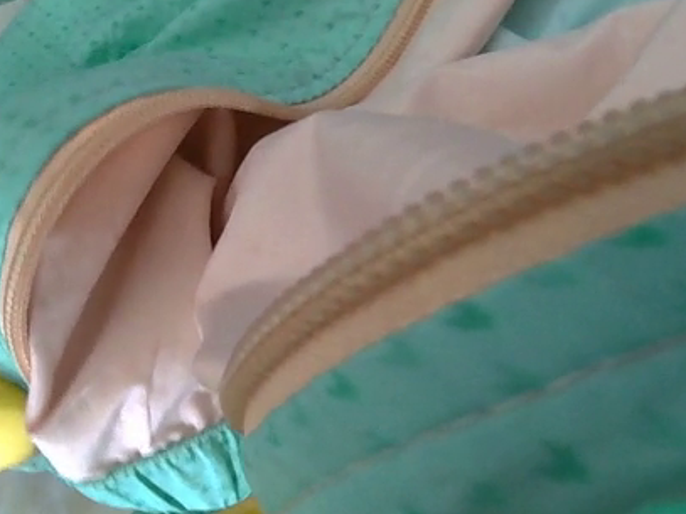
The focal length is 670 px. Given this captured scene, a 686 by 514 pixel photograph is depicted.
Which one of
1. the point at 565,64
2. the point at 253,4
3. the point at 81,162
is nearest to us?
the point at 81,162

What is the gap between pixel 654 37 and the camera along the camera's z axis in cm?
12.4

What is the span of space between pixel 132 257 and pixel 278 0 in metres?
0.092

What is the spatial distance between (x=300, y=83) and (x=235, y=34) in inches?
1.40

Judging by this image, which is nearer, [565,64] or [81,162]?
[81,162]

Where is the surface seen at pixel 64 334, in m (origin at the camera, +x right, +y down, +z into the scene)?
(-0.052, 0.014, 0.120)

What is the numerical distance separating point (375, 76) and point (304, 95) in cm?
1.8

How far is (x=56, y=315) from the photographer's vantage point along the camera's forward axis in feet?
0.388

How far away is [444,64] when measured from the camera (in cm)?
15.5

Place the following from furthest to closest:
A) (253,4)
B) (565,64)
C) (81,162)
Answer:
(253,4) > (565,64) > (81,162)

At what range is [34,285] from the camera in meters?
0.115

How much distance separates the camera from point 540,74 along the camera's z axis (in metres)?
0.141

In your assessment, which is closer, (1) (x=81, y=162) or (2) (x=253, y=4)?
(1) (x=81, y=162)

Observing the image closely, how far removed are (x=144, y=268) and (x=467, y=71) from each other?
0.081 metres

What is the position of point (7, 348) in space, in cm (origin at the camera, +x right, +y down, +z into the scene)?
(-6.5, 1.8, 12.3)

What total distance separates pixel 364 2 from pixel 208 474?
0.121 meters

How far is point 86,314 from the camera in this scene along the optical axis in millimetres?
123

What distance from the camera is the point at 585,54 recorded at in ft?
0.453

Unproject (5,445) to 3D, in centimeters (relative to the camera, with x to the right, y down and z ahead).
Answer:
(-7.3, 4.1, 13.8)

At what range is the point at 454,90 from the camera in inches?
5.80

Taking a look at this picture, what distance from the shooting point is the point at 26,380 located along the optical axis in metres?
0.127

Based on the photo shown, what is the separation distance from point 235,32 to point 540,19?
0.081m
